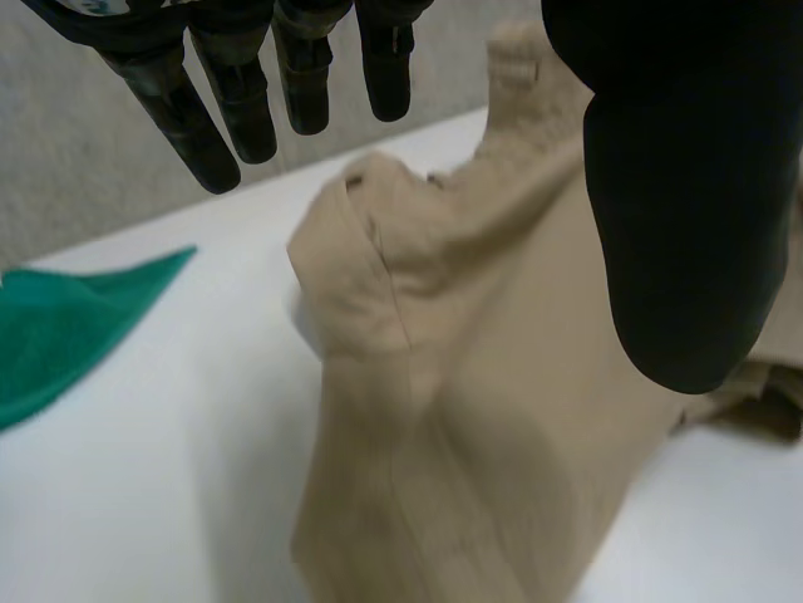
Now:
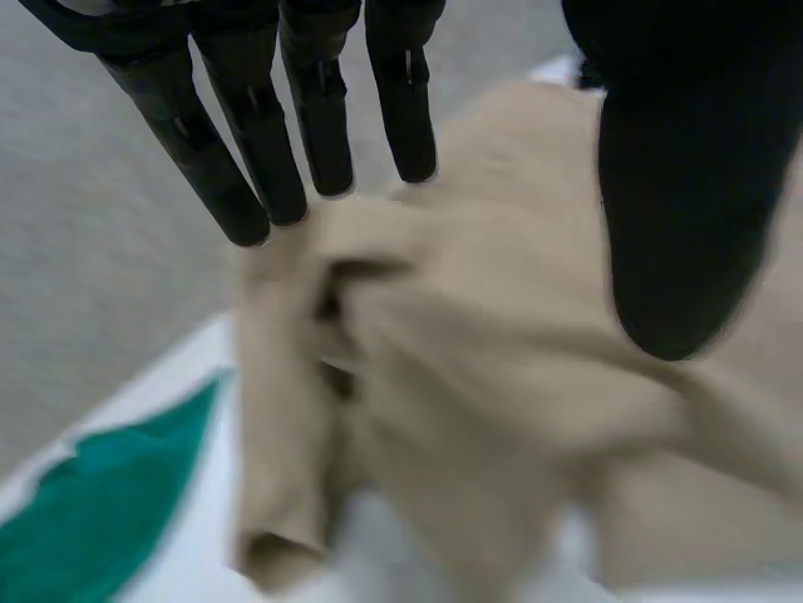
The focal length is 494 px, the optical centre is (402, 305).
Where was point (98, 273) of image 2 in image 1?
[96, 110]
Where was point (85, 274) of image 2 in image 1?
[82, 106]
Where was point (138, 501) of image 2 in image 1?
[51, 348]
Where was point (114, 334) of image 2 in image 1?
[94, 183]
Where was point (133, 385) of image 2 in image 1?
[97, 242]
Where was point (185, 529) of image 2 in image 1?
[89, 390]
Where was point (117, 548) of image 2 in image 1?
[8, 386]
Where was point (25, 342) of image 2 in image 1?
out of view
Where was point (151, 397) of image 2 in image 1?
[110, 258]
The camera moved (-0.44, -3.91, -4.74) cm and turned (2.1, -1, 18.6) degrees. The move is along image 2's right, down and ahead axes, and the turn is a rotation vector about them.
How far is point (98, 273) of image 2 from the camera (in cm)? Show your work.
Same point in image 1: (96, 110)
Lens distortion: small
Corrected for the turn = (96, 110) rotated by (-2.1, 1, -18.6) degrees = (68, 236)
Parallax in y = 236 − 273 = -37 px
Pixels from centre = 236 − 305 = -69 px
Depth = (focal length × move down − pixels from centre × move ahead) ÷ parallax = (494 × (-3.91) − (-69) × (-4.74)) ÷ (-37) = (-1931.54 − 327.06) ÷ (-37) = -2258.6 ÷ (-37) = 61.0 cm
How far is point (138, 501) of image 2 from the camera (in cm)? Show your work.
Same point in image 1: (51, 348)
Lens distortion: small
Corrected for the turn = (51, 348) rotated by (-2.1, 1, -18.6) degrees = (96, 474)
Parallax in x = 96 − 138 = -42 px
Pixels from centre = 96 − 402 = -306 px
Depth = (focal length × move right − pixels from centre × move ahead) ÷ parallax = (494 × (-0.44) − (-306) × (-4.74)) ÷ (-42) = (-217.36 − 1450.44) ÷ (-42) = -1667.8 ÷ (-42) = 39.7 cm
